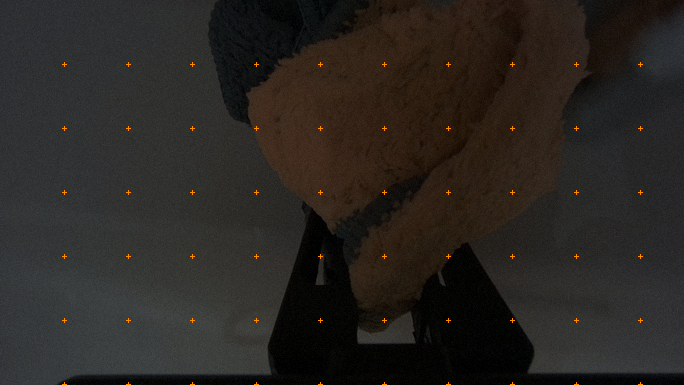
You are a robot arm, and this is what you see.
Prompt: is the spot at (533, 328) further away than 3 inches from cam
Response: yes

